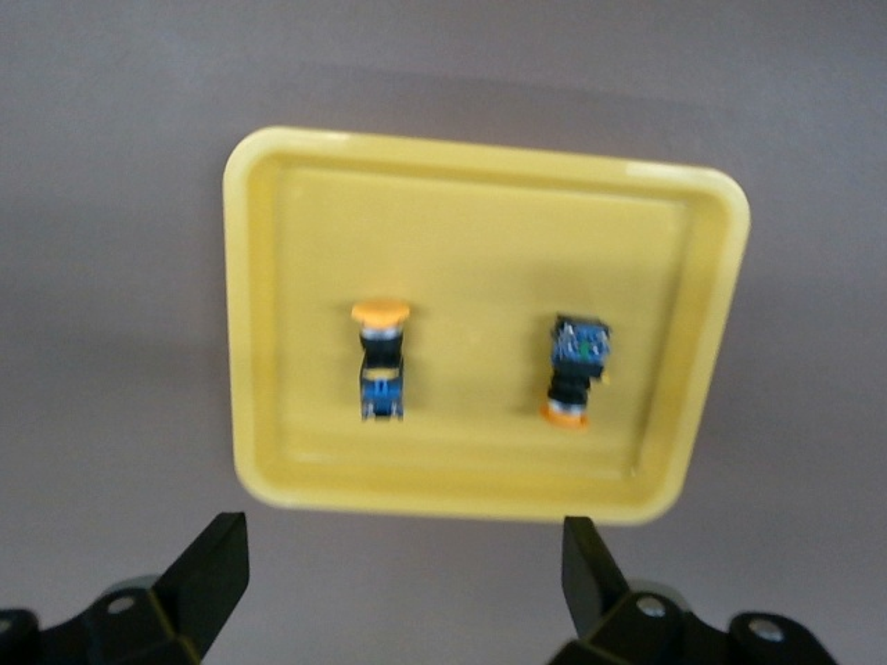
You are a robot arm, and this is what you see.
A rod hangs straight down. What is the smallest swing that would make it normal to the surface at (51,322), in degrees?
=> about 0°
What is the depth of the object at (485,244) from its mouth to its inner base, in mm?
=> about 23 mm
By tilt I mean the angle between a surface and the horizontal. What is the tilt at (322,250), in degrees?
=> about 1°
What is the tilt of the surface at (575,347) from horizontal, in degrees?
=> about 13°
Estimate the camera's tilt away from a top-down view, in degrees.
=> about 17°
